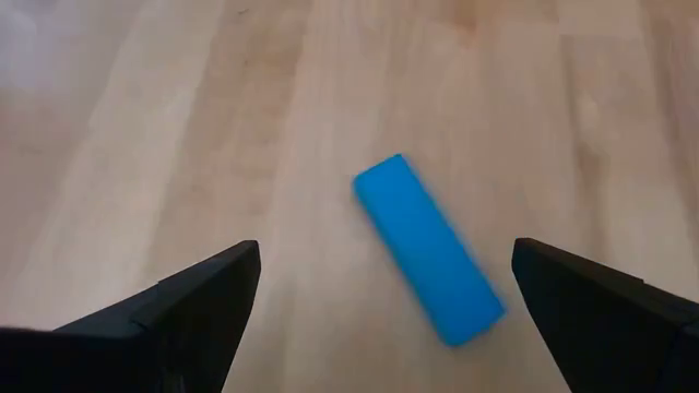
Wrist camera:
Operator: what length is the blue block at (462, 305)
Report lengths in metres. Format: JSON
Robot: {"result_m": 0.076}
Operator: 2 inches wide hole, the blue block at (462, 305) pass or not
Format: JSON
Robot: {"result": true}
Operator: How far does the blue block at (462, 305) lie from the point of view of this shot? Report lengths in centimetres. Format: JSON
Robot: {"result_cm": 13.2}
